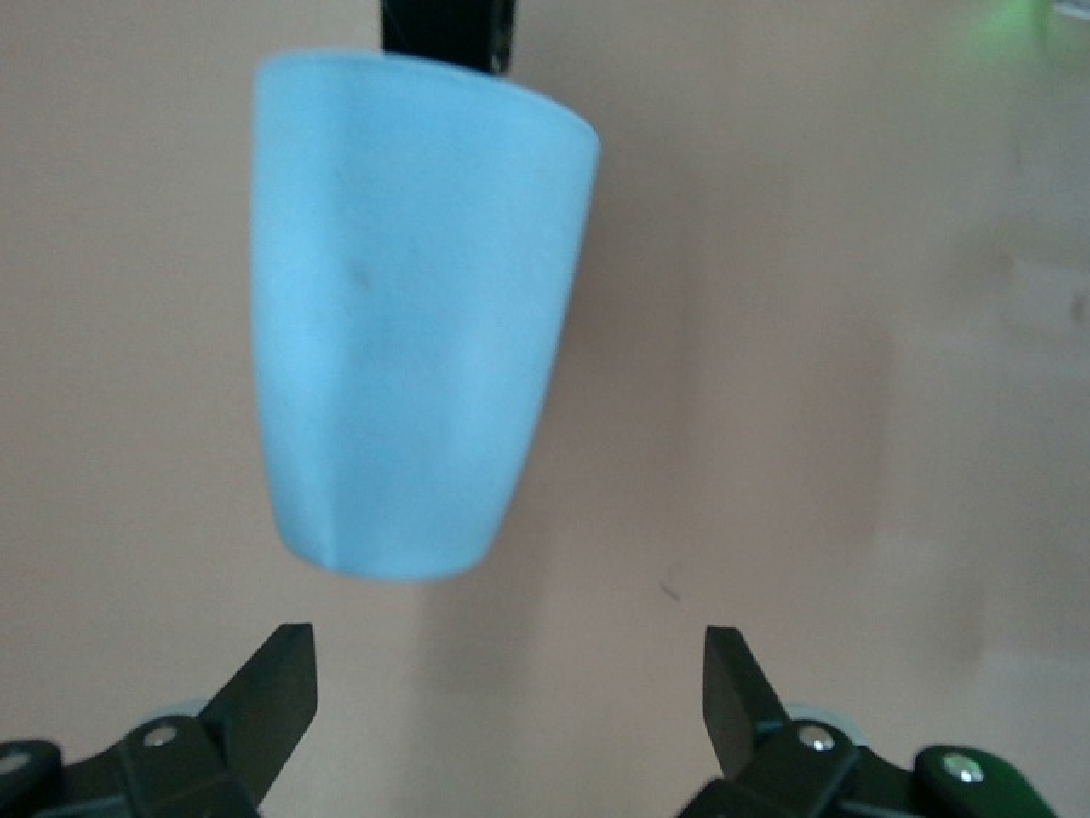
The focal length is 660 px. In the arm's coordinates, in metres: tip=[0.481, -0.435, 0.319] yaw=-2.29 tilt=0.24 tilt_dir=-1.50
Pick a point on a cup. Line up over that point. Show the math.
Cup: pixel (421, 186)
Going straight down, the gripper lands at: (463, 538)
Offset right in the picture ≈ -0.022 m
Offset up in the picture ≈ 0.139 m
Picture right, in the arm's axes = (cos(yaw), sin(yaw)) = (cos(-2.29), sin(-2.29)) = (-0.659, -0.752)
Picture up, in the arm's axes = (-sin(yaw), cos(yaw)) = (0.752, -0.659)
Move = offset right × picture right + offset up × picture up = -0.022 × (-0.659, -0.752) + 0.139 × (0.752, -0.659) = (0.119, -0.075) m
Goal = tip + move = (0.481, -0.435) + (0.119, -0.075) = (0.600, -0.510) m
Distance to move = √(0.119² + (-0.075)²) = 0.141 m
Lined up already (within 0.02 m)? 0.141 ≥ 0.02, so no
